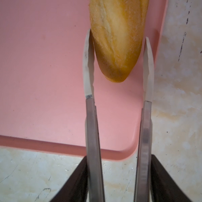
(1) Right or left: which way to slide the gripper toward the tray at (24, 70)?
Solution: left
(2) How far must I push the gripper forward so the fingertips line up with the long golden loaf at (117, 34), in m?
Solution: ~0.050 metres
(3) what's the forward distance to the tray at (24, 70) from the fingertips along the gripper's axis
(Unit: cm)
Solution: ~10.2 centimetres
